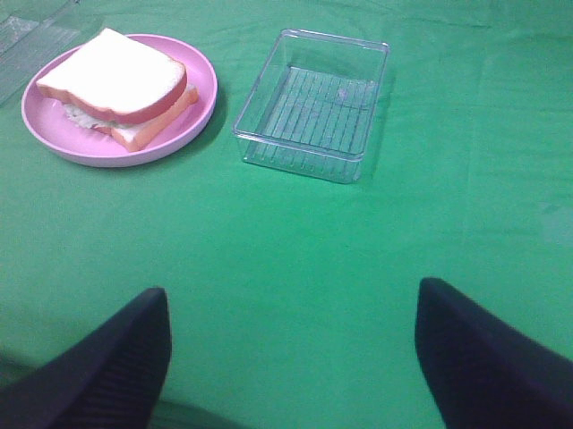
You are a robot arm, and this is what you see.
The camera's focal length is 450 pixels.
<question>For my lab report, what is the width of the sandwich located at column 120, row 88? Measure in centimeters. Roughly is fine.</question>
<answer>Just about 12 cm.</answer>
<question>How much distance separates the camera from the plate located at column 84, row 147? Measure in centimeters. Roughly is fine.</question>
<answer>I'd estimate 47 cm.</answer>
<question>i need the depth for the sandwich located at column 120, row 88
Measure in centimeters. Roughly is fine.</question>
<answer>About 46 cm from the camera.</answer>
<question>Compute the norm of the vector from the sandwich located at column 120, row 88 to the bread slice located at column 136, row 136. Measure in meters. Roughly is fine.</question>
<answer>About 0.05 m apart.</answer>
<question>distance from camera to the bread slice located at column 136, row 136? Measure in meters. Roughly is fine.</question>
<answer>Around 0.47 m.</answer>
